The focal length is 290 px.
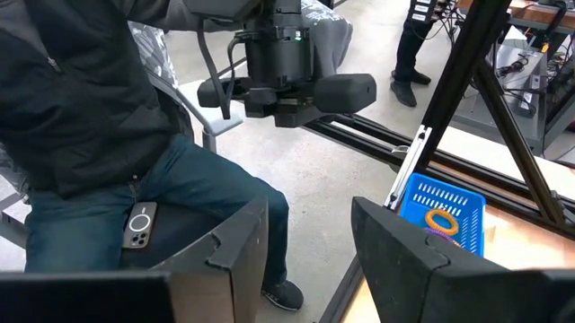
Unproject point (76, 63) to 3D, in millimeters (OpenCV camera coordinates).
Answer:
(-338, -157, 467)

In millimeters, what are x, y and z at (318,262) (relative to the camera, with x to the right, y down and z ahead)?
(145, 455, 1298)

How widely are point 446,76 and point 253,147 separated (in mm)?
1480

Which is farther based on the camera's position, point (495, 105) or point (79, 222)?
point (79, 222)

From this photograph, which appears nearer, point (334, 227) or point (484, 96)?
point (484, 96)

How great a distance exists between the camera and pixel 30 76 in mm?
430

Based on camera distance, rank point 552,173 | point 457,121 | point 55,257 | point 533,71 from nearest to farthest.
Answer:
point 55,257
point 552,173
point 457,121
point 533,71

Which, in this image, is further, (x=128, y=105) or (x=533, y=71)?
(x=533, y=71)

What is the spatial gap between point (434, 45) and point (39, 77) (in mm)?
2888

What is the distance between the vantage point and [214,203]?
654 mm

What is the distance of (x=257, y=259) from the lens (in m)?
0.083

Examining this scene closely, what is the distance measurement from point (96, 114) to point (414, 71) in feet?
6.854

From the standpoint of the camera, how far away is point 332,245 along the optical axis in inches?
53.39

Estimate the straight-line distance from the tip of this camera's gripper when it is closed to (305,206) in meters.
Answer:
1.426

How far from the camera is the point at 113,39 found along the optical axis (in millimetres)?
498

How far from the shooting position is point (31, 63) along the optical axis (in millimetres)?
424

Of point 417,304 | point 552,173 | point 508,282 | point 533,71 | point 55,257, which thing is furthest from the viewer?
point 533,71

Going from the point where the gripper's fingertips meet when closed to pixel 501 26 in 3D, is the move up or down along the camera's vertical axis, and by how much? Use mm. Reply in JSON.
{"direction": "up", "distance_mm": 186}

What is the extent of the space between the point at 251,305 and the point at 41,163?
599 mm

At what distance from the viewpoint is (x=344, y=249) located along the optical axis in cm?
134.2

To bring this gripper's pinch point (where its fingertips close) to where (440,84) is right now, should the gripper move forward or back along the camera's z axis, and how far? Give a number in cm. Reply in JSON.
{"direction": "forward", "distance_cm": 33.0}

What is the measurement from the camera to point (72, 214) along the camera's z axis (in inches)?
21.37

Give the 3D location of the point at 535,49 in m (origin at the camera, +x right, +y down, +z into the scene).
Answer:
(1.989, -0.879, 2.298)

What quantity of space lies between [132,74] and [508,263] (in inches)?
28.12

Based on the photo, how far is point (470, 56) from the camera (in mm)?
391

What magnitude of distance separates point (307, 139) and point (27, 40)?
5.130 ft

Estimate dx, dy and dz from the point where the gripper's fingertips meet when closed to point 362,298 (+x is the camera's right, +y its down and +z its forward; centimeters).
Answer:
(9.5, 17.3, 29.2)
